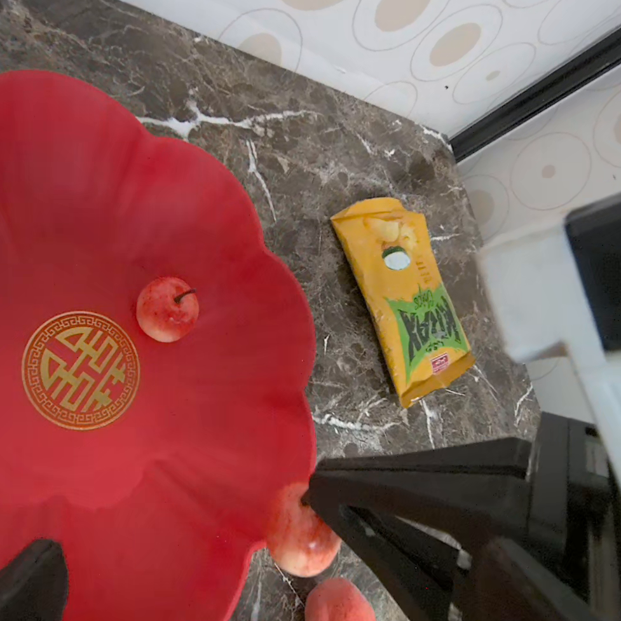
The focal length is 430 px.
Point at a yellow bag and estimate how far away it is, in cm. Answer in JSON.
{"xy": [385, 236], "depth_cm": 42.7}
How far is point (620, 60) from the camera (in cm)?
55.7
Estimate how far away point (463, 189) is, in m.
0.648
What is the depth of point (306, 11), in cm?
40.2
